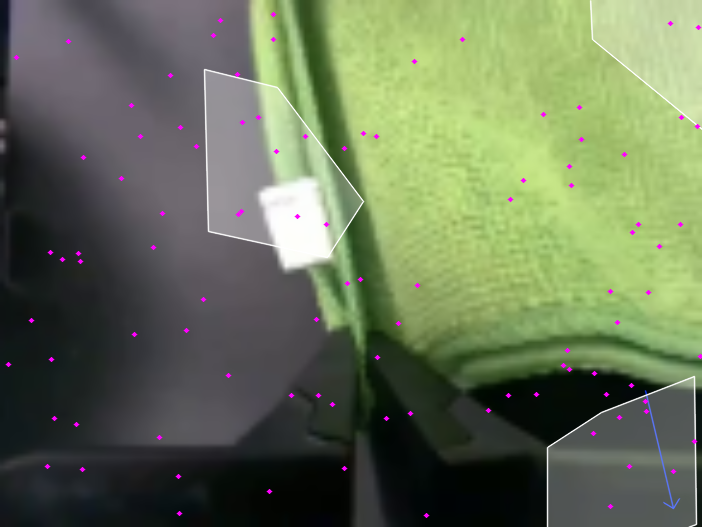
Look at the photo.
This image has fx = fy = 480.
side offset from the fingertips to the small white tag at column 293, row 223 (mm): left by 17
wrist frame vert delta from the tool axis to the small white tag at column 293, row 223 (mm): up by 25
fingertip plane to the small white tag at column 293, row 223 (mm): 15
